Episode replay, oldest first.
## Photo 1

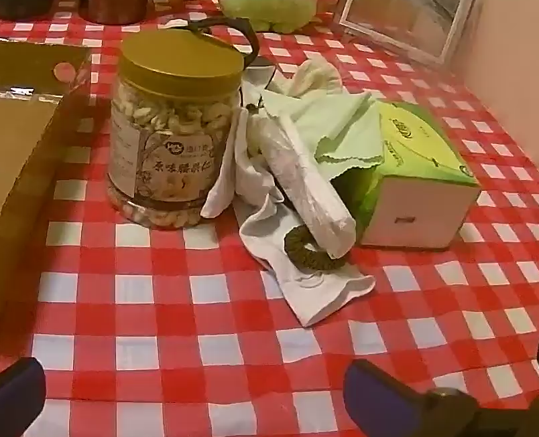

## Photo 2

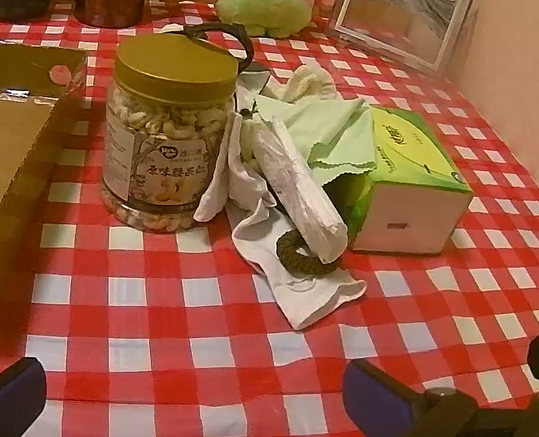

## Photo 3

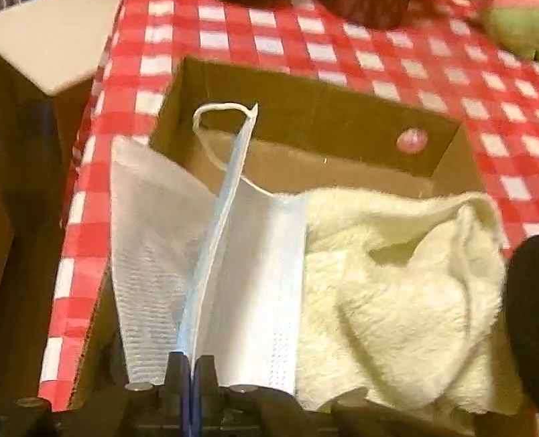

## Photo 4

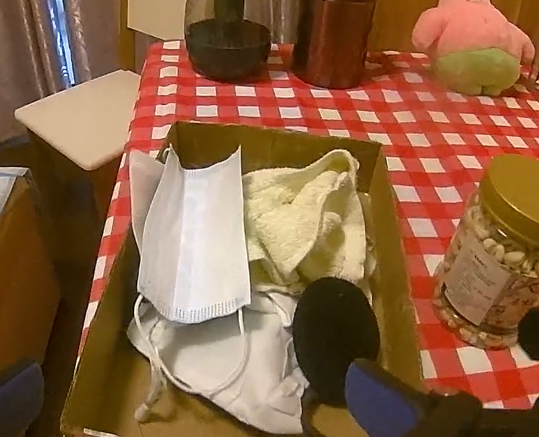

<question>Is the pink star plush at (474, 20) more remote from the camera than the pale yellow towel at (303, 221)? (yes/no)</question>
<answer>Yes</answer>
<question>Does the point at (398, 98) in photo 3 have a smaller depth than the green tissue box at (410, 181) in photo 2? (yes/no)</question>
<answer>No</answer>
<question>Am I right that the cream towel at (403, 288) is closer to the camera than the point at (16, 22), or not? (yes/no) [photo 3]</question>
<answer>Yes</answer>
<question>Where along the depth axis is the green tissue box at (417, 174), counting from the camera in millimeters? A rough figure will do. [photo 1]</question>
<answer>Around 379 mm</answer>
